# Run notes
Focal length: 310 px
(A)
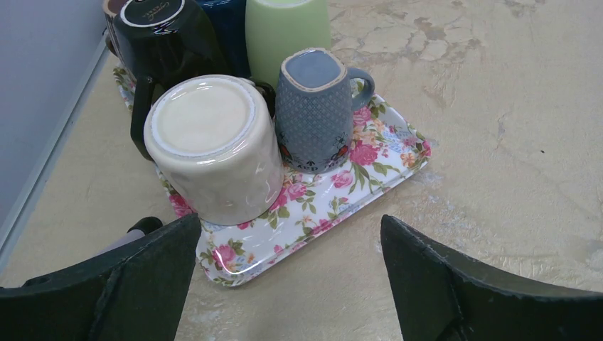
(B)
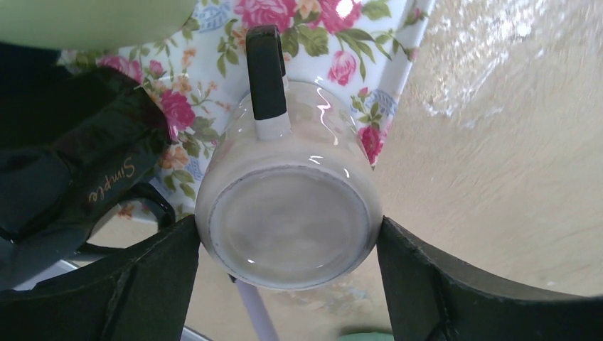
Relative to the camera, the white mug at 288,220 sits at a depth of 120 mm.
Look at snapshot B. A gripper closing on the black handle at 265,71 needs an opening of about 12 mm.
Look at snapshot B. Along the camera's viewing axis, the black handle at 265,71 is 100 mm out.
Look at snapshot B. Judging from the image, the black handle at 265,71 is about 30 mm long.
